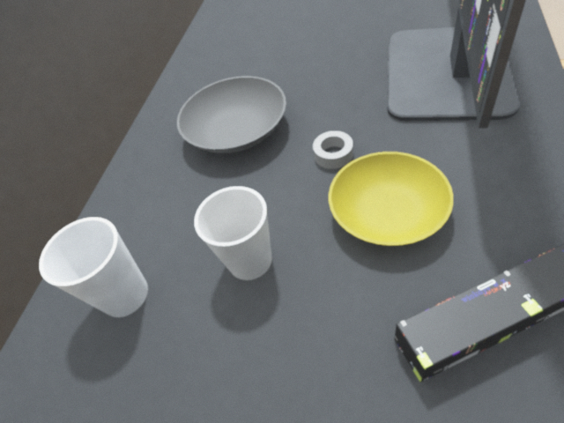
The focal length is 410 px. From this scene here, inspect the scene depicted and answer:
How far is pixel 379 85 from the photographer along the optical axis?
0.63 meters

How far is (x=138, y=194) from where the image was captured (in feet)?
1.86

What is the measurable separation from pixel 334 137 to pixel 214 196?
20.5cm

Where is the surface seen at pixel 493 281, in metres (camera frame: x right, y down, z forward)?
(0.189, 0.063, 0.368)

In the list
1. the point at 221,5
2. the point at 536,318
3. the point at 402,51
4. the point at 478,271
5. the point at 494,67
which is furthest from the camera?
the point at 221,5

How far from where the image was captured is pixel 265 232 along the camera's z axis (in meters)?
0.41

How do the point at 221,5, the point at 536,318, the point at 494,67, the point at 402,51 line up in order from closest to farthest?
the point at 494,67 → the point at 536,318 → the point at 402,51 → the point at 221,5

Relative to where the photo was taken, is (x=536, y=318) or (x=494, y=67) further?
(x=536, y=318)

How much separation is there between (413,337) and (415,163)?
0.22m

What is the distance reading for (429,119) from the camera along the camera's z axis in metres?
0.56

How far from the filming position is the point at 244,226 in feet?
1.51

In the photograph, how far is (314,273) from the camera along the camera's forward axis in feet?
1.47

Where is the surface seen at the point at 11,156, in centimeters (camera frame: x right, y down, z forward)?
(-52.1, -10.6, 79.2)

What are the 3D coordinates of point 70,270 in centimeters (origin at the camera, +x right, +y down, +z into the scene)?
(-22.0, 6.1, 42.5)

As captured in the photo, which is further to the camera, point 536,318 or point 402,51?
point 402,51

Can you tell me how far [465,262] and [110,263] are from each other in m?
0.35

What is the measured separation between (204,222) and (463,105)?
1.259ft

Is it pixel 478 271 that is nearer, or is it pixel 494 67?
pixel 494 67

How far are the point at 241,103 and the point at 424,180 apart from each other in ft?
1.01

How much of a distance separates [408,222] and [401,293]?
0.283ft

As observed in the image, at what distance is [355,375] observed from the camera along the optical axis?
0.38 meters

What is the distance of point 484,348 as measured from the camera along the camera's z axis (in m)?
0.36

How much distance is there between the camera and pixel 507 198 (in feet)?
1.52
